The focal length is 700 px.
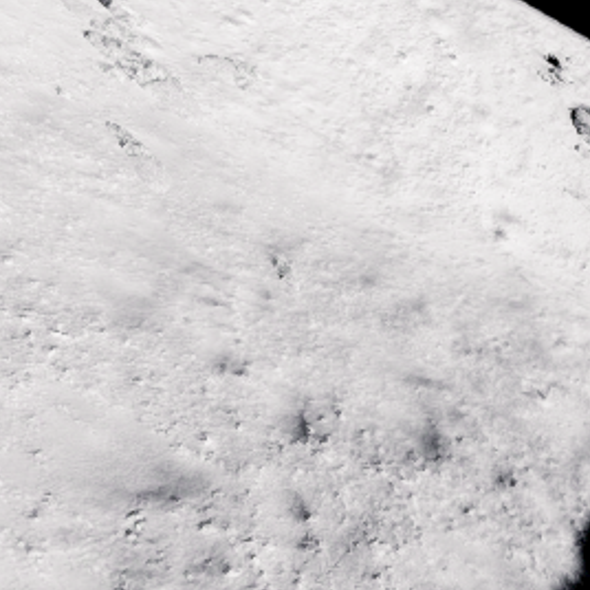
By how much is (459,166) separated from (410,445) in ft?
43.3

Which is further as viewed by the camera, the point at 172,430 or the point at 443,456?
the point at 443,456

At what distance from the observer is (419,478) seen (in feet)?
28.4

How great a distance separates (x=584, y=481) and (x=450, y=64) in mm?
18139

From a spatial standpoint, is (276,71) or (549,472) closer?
(549,472)

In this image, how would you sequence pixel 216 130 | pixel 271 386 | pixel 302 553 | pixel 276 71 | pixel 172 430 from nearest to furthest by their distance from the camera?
pixel 302 553
pixel 172 430
pixel 271 386
pixel 216 130
pixel 276 71

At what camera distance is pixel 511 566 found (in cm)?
795

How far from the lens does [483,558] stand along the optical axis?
7823 mm

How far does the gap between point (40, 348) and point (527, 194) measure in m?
17.9

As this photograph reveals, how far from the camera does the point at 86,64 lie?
1279 centimetres

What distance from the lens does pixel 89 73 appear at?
12.6 meters

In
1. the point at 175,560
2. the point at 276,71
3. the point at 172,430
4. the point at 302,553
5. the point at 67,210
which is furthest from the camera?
the point at 276,71

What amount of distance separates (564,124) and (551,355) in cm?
1516

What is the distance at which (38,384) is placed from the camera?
6.42 meters

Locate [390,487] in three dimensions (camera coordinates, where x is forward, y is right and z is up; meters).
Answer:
(8.20, 1.11, -2.08)

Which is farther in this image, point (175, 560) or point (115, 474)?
point (115, 474)

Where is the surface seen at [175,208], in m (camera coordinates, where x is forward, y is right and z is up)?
(11.15, -1.81, 1.40)

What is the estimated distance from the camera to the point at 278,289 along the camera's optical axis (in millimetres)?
11142

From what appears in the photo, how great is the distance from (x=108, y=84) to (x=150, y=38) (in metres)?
3.28

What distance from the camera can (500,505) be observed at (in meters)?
9.09

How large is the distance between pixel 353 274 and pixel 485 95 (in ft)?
49.0

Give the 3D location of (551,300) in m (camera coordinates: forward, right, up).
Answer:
(16.90, 6.32, -0.12)

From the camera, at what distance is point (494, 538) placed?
27.3ft
